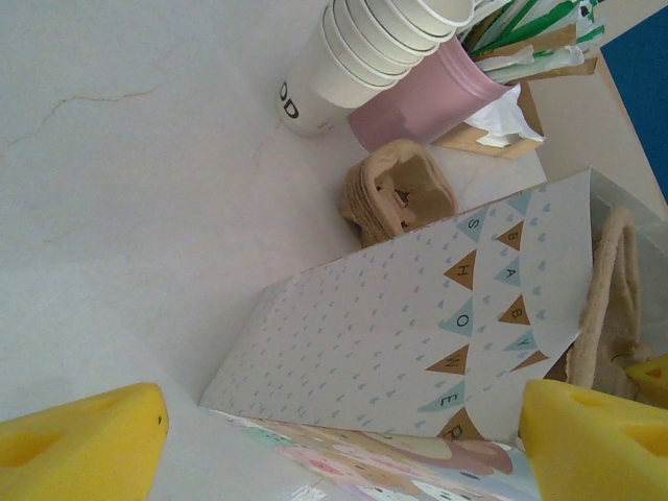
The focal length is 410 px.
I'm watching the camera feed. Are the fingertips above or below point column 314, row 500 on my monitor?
Above
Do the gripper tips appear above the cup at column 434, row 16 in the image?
No
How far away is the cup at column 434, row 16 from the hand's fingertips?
About 27.4 cm
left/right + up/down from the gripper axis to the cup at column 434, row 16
Right by 6.4 cm / up by 9.5 cm
